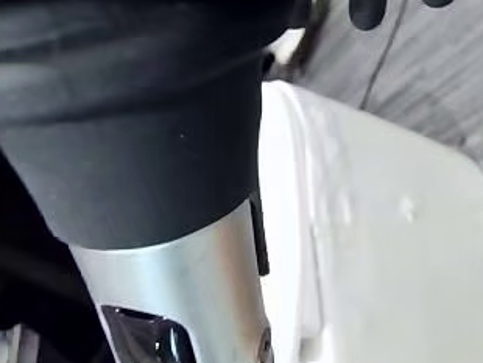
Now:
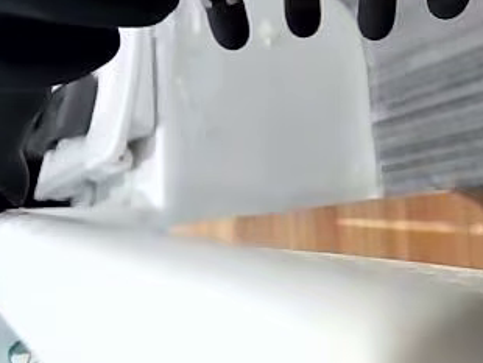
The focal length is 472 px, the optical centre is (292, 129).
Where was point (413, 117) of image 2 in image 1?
out of view
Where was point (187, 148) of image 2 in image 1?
[351, 348]
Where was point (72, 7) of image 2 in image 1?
on the gripper
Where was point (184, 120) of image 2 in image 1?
[345, 316]
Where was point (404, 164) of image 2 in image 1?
out of view
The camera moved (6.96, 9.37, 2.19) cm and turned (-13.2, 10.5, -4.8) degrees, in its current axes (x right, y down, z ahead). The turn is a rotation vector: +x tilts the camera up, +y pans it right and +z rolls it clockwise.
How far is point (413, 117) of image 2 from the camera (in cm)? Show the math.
Match in image 1: out of view, so can't triangulate
Estimated depth ≈ 75.5 cm
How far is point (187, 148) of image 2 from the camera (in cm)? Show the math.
Match in image 1: (351, 348)
Lens distortion: small
Without the rotation = (351, 348) rotated by (13.2, -10.5, 4.8) degrees = (250, 226)
Parallax in y = 226 − 148 = 78 px
Pixels from centre = 226 − 129 = 97 px
Depth = (focal length × move down − pixels from centre × move ahead) / parallax = (472 × 9.37 − 97 × 2.19) / 78 = (4422.64 − 212.43) / 78 = 4210.21 / 78 = 54.0 cm
